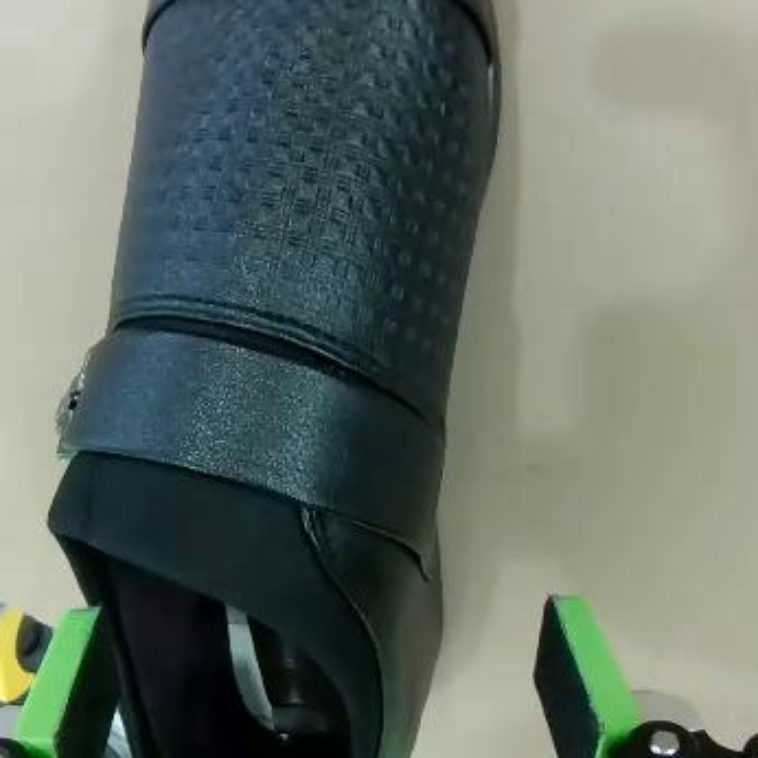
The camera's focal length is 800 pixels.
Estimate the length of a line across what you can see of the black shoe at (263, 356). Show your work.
Physical span ≈ 6.5 cm
Opposite edges: (101, 338), (449, 377)
Span in pixels = √((449 − 101)² + (377 − 338)²) = 350 px
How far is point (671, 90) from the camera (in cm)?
15.8
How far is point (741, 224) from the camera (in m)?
0.162
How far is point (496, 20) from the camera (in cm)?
16.7
